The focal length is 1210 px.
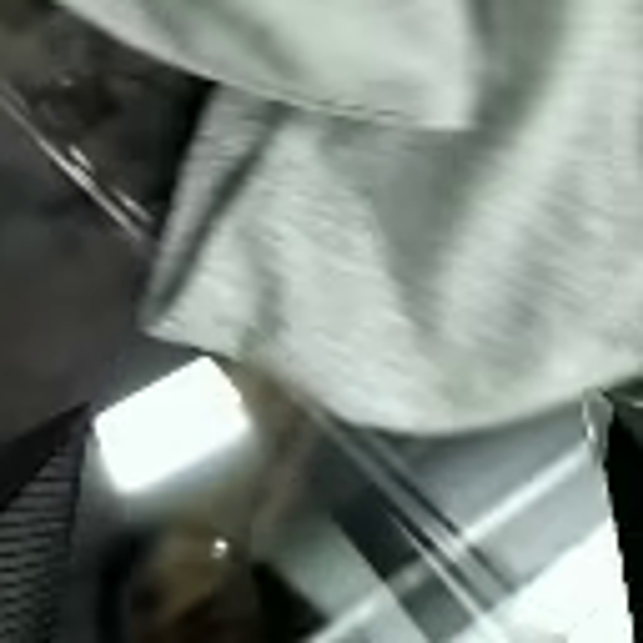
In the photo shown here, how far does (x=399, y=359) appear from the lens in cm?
38.5

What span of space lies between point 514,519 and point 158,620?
140 mm

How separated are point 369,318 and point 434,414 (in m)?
0.05

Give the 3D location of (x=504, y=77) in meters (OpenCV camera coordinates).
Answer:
(0.054, -0.072, 0.354)

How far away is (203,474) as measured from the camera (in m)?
0.37

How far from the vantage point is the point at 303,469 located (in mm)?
391

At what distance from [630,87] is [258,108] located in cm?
12.3

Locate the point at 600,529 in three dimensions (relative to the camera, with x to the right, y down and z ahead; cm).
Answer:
(10.6, 8.0, 46.4)

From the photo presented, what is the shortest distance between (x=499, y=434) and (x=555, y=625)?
90 mm

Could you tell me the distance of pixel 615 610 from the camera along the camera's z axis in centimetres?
48.9

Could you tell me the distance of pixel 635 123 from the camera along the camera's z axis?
384 mm

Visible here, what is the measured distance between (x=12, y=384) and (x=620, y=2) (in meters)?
0.21

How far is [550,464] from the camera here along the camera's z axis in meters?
0.45

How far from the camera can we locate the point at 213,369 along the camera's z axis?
35.6cm

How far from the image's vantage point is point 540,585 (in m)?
0.45

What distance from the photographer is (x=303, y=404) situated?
37.8 centimetres

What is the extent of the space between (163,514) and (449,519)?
4.46 inches

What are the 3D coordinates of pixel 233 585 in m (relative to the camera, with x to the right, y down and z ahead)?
(-0.028, 0.085, 0.394)
